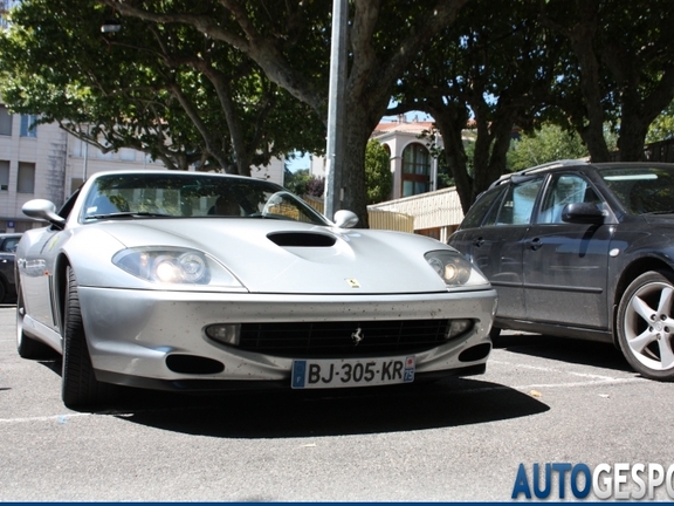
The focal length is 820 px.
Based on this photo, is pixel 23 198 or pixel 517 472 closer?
pixel 517 472

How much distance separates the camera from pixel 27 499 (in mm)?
2805

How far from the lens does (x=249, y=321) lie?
3648mm

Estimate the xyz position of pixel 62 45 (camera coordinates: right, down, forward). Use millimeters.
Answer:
(-7381, -5587, 22146)

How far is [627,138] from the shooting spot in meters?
16.2

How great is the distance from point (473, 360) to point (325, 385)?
2.99 feet

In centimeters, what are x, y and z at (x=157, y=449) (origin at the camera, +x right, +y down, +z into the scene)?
(-76, 83, 349)

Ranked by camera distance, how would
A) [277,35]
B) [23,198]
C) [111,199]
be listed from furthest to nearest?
1. [23,198]
2. [277,35]
3. [111,199]

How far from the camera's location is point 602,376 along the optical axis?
562cm

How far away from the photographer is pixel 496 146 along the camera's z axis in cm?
2012

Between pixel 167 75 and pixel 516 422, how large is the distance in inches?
872

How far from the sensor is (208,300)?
362cm

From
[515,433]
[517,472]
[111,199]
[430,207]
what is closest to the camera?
[517,472]

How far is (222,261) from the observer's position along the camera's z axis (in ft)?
12.7

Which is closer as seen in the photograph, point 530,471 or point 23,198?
point 530,471

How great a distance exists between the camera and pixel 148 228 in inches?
166

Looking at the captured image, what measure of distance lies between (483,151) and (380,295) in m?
16.6

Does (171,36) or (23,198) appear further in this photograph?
(23,198)

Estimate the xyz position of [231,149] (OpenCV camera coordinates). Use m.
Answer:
(-4.16, -4.07, 32.38)

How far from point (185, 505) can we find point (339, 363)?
1209 mm

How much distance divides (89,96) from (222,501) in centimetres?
2938

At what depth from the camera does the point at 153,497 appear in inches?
111

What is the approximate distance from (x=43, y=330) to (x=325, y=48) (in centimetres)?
1763
